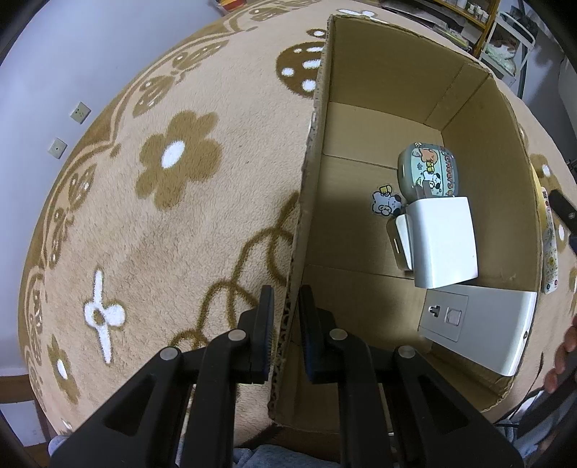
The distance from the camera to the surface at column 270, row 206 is 188 millimetres.
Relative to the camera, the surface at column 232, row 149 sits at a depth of 201 millimetres.
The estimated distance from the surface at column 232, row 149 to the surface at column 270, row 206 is 72 millimetres.
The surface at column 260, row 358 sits 70 millimetres from the camera.
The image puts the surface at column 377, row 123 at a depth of 190 millimetres.
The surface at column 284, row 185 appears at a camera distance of 190 millimetres.
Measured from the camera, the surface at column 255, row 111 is 207 millimetres away.
